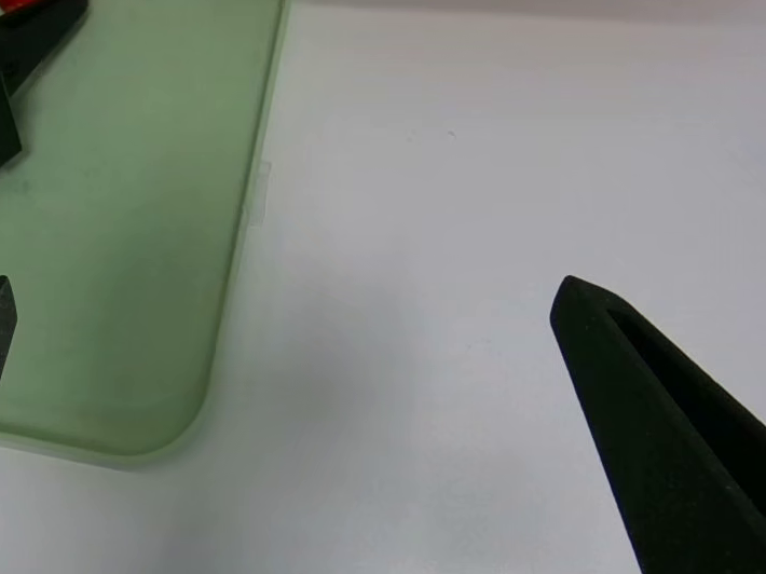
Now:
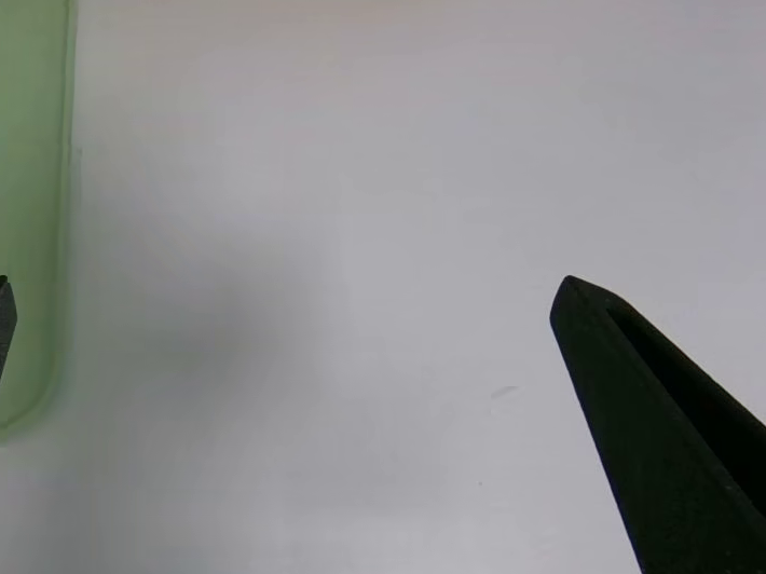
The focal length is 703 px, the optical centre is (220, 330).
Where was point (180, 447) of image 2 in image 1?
[333, 518]
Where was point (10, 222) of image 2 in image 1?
[181, 233]
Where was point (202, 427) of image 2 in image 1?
[361, 500]
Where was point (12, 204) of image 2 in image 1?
[186, 214]
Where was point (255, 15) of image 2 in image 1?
[485, 50]
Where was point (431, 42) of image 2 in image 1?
[692, 103]
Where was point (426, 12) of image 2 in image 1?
[690, 69]
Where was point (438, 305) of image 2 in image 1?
hidden
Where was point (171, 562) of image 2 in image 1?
out of view
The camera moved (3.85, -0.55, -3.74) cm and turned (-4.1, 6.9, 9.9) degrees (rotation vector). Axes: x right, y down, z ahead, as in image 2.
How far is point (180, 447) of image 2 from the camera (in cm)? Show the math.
In image 1: (333, 518)
Lens distortion: small
With the camera's turn undone = (333, 518) rotated by (4.1, -6.9, -9.9) degrees = (272, 449)
Shift in x = 272 - 180 = 92 px
Pixels from centre = 272 - 220 = 52 px
Depth = (focal length · move right - pixels from centre · move ahead) / shift = (703 · 3.85 - 52 · (-3.74)) / 92 = (2706.55 - (-194.48)) / 92 = 2901.03 / 92 = 31.5 cm
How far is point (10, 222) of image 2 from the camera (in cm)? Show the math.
In image 1: (181, 233)
Lens distortion: small
With the camera's turn undone = (181, 233) rotated by (4.1, -6.9, -9.9) degrees = (73, 195)
Shift in x = 73 - 10 = 63 px
Pixels from centre = 73 - 220 = -147 px
Depth = (focal length · move right - pixels from centre · move ahead) / shift = (703 · 3.85 - (-147) · (-3.74)) / 63 = (2706.55 - 549.78) / 63 = 2156.77 / 63 = 34.2 cm
